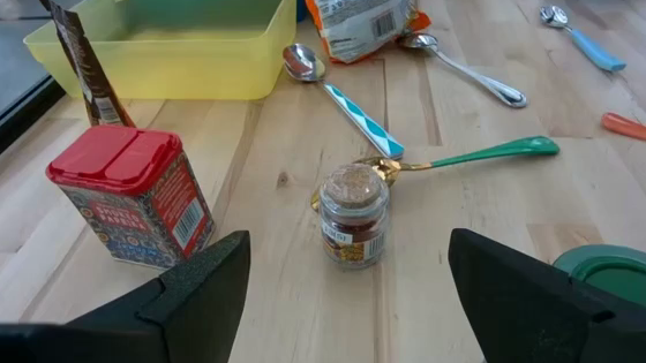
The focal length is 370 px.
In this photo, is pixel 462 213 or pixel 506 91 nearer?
pixel 462 213

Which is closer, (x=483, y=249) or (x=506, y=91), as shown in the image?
(x=483, y=249)

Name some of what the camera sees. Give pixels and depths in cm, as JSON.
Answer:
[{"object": "small spice jar", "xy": [355, 213], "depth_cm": 20.1}, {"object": "red tin", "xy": [129, 194], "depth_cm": 18.8}]

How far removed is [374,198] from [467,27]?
1.203ft

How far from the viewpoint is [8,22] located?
309.3 centimetres

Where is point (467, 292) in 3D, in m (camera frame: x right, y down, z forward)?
(0.037, 0.029, 0.097)

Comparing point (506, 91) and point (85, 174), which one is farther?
point (506, 91)

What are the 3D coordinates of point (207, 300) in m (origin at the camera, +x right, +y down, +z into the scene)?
(-0.023, 0.024, 0.075)

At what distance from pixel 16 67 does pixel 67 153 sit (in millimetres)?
3071

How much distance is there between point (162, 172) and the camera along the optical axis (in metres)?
0.20

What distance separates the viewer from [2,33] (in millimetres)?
2904

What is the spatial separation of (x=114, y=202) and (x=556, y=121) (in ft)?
1.13

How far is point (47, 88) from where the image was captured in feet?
1.30

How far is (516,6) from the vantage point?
1.646 feet

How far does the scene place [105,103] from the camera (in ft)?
0.97

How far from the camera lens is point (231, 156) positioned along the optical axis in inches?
12.62

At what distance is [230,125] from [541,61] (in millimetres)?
331

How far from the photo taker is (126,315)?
0.06m
